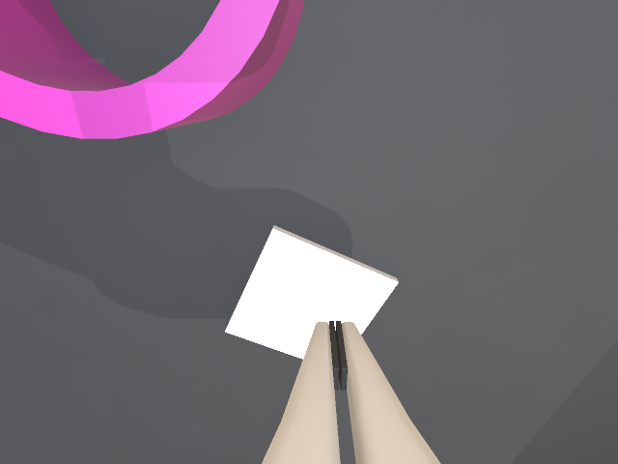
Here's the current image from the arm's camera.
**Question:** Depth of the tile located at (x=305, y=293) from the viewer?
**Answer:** 14.0 centimetres

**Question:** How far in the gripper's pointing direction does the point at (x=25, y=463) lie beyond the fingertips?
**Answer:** 2.2 centimetres

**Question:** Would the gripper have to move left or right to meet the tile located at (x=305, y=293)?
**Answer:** Left

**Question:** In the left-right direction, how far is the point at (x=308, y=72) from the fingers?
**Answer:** 1.1 centimetres left

